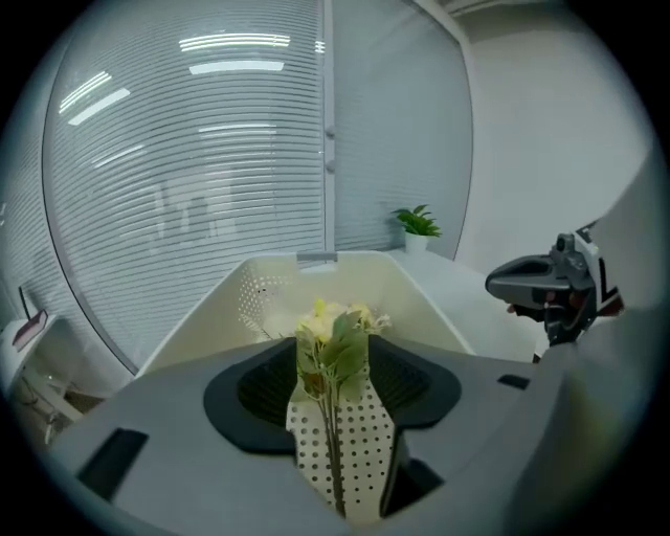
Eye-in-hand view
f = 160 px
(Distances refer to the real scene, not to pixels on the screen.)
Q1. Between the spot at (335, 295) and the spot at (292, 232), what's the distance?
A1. approx 28.0 cm

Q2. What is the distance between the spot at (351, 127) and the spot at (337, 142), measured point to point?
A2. About 8.0 cm.

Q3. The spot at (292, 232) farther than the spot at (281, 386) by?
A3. 41.3 cm more distance.

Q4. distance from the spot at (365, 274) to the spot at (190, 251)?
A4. It comes to 48.4 cm.

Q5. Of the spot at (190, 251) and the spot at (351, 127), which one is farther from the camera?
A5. It would be the spot at (351, 127).

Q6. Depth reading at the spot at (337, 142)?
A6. Maybe 42.4 cm.

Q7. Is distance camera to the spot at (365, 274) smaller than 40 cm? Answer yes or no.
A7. yes

